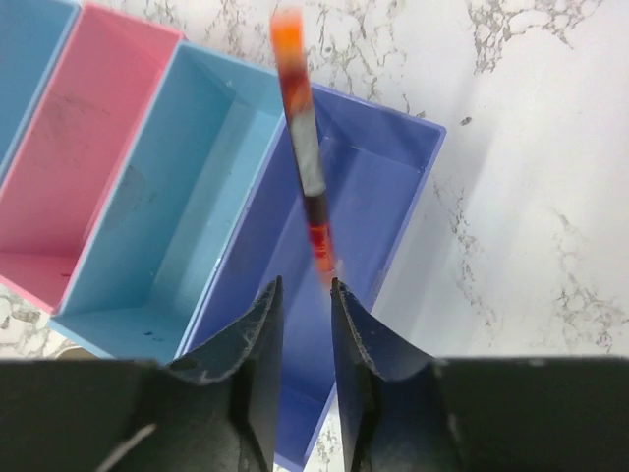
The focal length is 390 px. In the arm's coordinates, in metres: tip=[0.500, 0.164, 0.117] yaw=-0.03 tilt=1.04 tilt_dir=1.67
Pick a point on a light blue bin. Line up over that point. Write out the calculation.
Light blue bin: at (35, 27)
Spot straight below the gripper: (341, 293)
Gap right in the image ~ -0.209 m
Gap up in the image ~ 0.187 m
Image right, in the arm's axes = (cos(yaw), sin(yaw)) = (cos(-0.03), sin(-0.03)) = (1.000, -0.030)
Image up, in the arm's axes = (-sin(yaw), cos(yaw)) = (0.030, 1.000)
Move = gap right * image right + gap up * image up = -0.209 * (1.000, -0.030) + 0.187 * (0.030, 1.000) = (-0.203, 0.193) m
New position = tip + move = (0.500, 0.164) + (-0.203, 0.193) = (0.297, 0.357) m
Distance to move = sqrt((-0.203)**2 + 0.193**2) = 0.280 m
Lined up before the move (within 0.02 m)? 0.280 >= 0.02, so no
